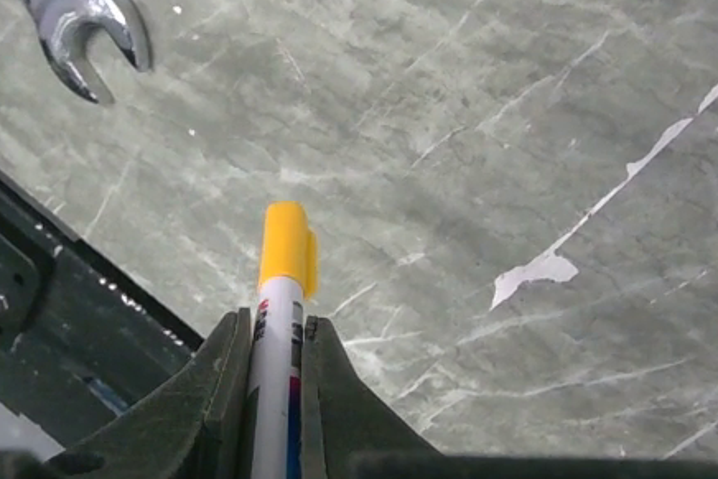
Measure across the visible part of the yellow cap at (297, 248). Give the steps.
True size ≈ 1.4 cm
Opposite edges: (261, 246), (317, 250)
Apparent size = √((317 - 261)² + (250 - 246)²) = 56 px
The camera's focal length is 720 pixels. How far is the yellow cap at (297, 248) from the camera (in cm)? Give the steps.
Depth = focal length × true size / apparent size = 720 × 1.4 / 56 = 18.0 cm
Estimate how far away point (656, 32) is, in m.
0.19
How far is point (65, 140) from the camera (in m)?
0.29
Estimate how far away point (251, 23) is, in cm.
23.9
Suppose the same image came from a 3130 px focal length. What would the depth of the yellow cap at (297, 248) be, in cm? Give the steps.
Depth = focal length × true size / apparent size = 3130 × 1.4 / 56 = 78.2 cm
